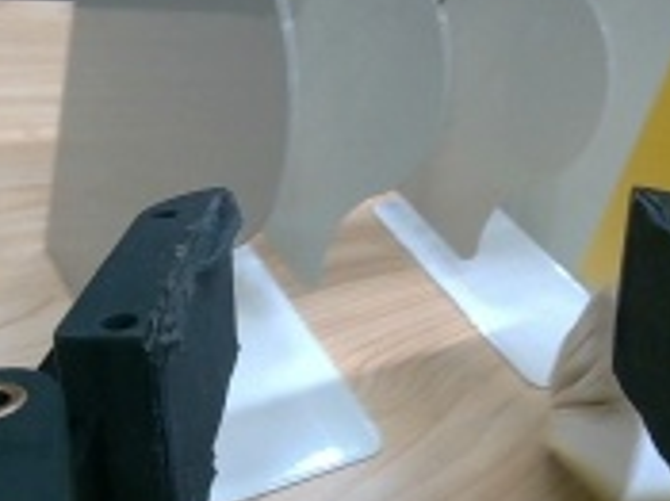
Q: Give me the range from the camera to the point at (369,265). Give it in millimeters. Tell me briefly.
A: Approximately 397 millimetres.
Q: Please estimate how far the point at (105,250) lies from the point at (36,40). Give it in millimeters. Answer in a sentence.
A: My estimate is 216 millimetres.
Q: depth of the point at (469,17)
Give it in millimeters. Answer in a sentence.
A: I'd say 365 millimetres.
Q: How much distance separates the camera from the point at (618,139)? Give it in millimeters. Tell me briefly.
A: Roughly 407 millimetres from the viewpoint.
Q: Which is farther out, the point at (545,300) or the point at (105,250)? Answer in a sentence.
A: It would be the point at (545,300).
Q: Measure the point at (545,300) to the point at (369,265), straight line. Give it in millimeters. Answer in a sentence.
A: I'd say 94 millimetres.
Q: Quick one: depth of the point at (403,361)? Give it in millimeters. Tell me briefly.
A: Depth: 351 millimetres.
Q: Please determine how far apart the point at (469,17) and the point at (403,361) are. Give it in millimeters. Tell me briefly.
A: Looks like 153 millimetres.
